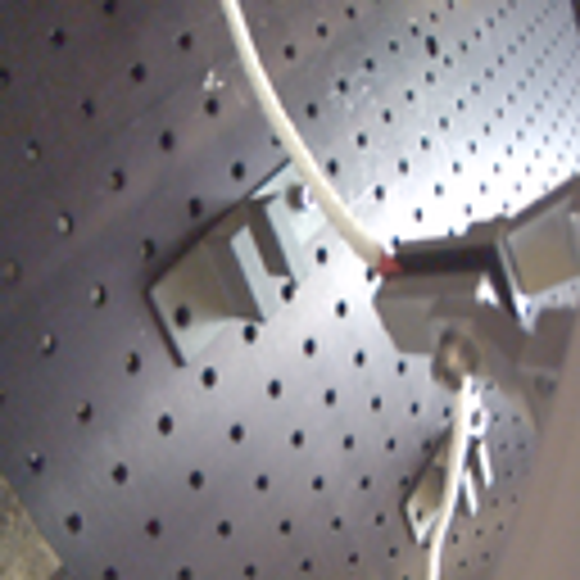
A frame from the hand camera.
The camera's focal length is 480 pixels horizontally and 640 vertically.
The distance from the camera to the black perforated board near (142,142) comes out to 18 centimeters.
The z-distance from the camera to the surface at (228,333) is 21 centimeters.
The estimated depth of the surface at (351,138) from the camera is 25 centimeters.
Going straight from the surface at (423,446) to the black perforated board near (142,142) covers 22 centimeters.
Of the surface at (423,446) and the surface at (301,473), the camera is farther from the surface at (423,446).
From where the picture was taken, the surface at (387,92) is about 26 centimeters away.
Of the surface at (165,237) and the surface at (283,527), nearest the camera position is the surface at (165,237).
